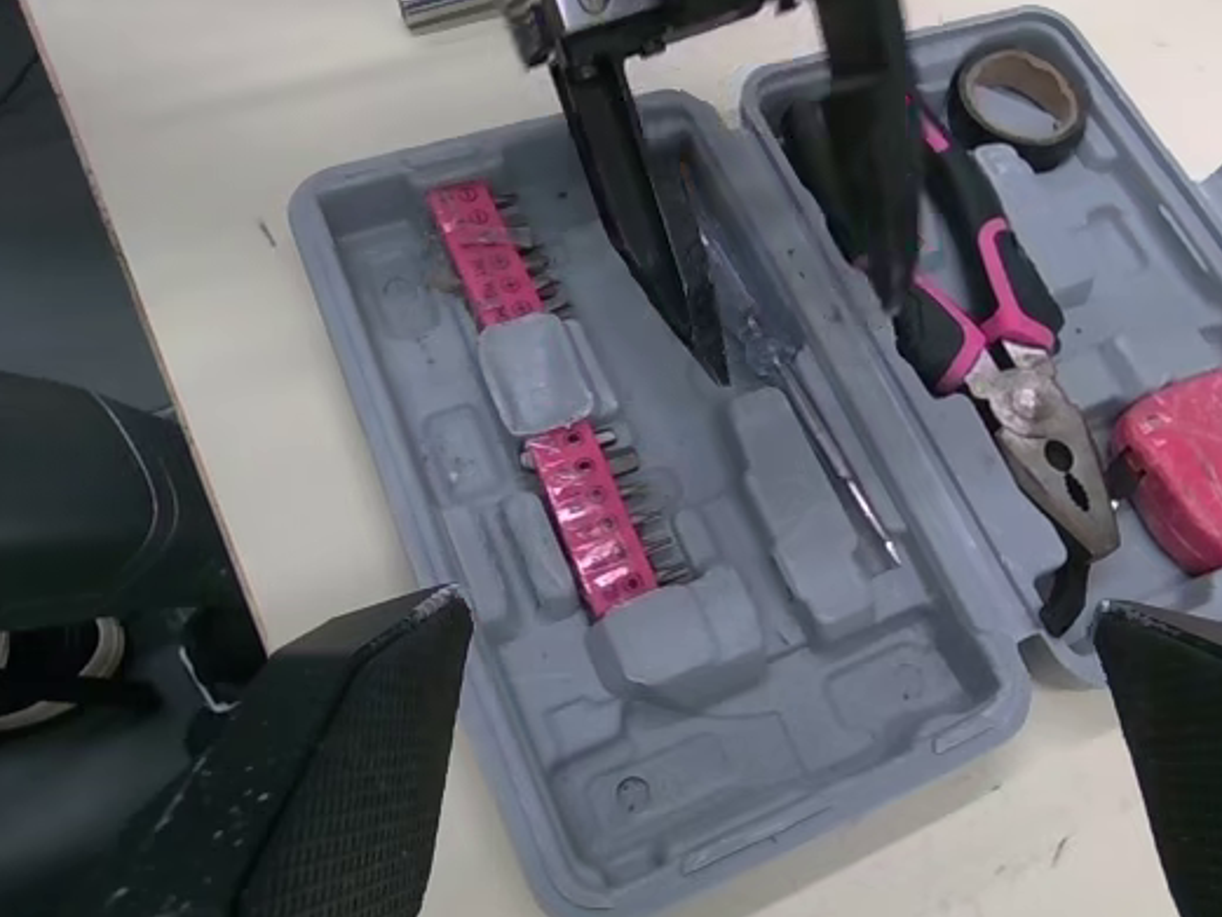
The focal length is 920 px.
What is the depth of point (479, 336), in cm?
22.7
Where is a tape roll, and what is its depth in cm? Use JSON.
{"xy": [1016, 71], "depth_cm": 28.8}
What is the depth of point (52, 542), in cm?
33.5
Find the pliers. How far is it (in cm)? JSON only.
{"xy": [986, 350], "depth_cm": 24.8}
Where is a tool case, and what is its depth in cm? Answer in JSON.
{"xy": [688, 732], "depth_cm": 20.7}
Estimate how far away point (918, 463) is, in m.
0.227
